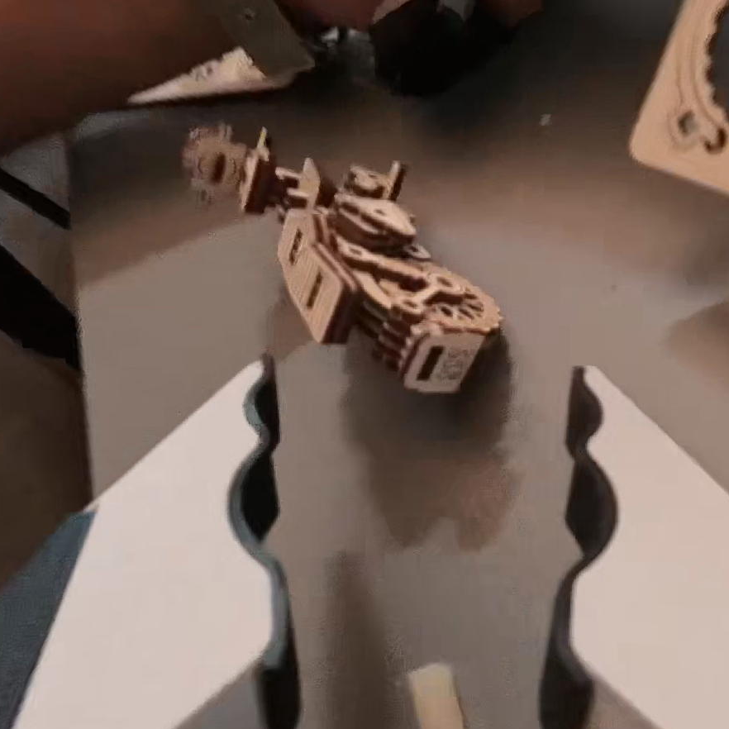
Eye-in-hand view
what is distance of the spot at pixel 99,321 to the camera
~266 mm.

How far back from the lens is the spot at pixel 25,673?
~70 mm.

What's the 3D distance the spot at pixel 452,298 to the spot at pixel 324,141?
~107 mm.

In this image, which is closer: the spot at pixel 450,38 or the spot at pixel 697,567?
The spot at pixel 697,567.

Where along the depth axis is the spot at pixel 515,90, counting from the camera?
~206 mm.

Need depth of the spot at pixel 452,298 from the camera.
~160 mm.

